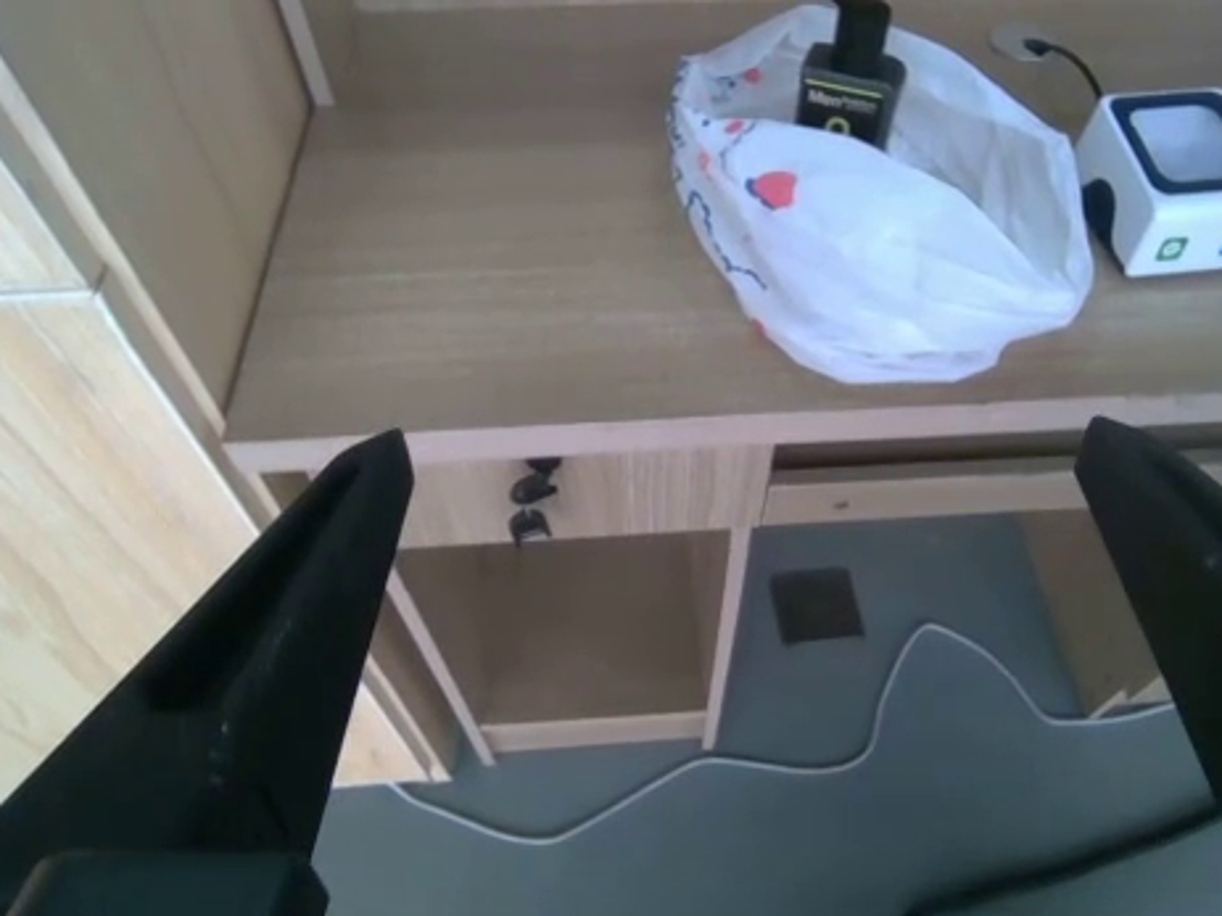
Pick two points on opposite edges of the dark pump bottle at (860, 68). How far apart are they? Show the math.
Actual size ≈ 5.8 cm
Edge pixels: (810, 54), (904, 81)
Size in pixels = sqrt((904 - 810)^2 + (81 - 54)^2) = 98 px
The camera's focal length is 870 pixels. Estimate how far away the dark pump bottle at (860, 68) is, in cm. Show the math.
Depth = focal length * actual size / size in pixels = 870 * 5.8 / 98 = 51.5 cm
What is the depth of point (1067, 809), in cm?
100.8
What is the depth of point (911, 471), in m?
0.574
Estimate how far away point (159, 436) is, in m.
0.461
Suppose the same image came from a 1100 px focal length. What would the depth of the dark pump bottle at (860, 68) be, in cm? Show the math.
Depth = focal length * actual size / size in pixels = 1100 * 5.8 / 98 = 65.1 cm
